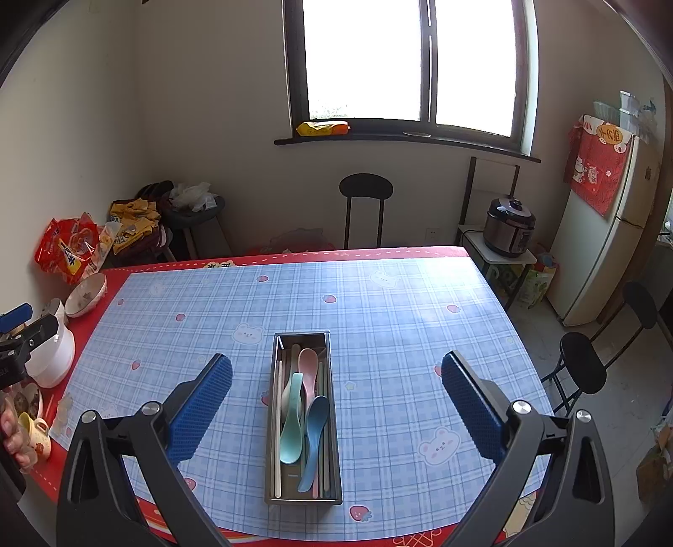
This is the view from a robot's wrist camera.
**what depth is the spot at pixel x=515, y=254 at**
roughly 112.9 centimetres

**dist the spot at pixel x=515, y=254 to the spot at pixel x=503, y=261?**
roughly 9.4 centimetres

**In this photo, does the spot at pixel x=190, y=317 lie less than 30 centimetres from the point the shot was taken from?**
no

